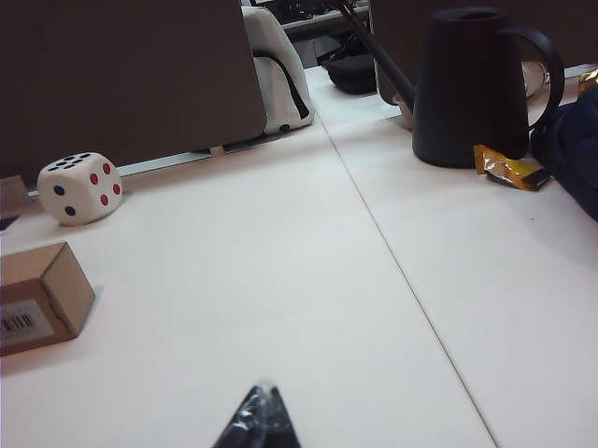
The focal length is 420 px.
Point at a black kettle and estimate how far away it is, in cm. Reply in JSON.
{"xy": [476, 84], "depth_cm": 47.8}
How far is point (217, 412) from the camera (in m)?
0.280
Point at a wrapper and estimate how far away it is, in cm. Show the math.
Location: (509, 167)
Endpoints: (505, 185), (512, 160)
Apparent size = sqrt((512 - 505)**2 + (185 - 160)**2) = 26 px
True size ~ 3.0 cm
Distance from the camera = focal length * true size / apparent size = 420 * 3.0 / 26 = 48.5 cm
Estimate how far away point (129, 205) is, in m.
0.636
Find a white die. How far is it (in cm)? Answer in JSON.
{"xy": [80, 187], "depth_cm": 57.3}
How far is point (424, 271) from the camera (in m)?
0.367
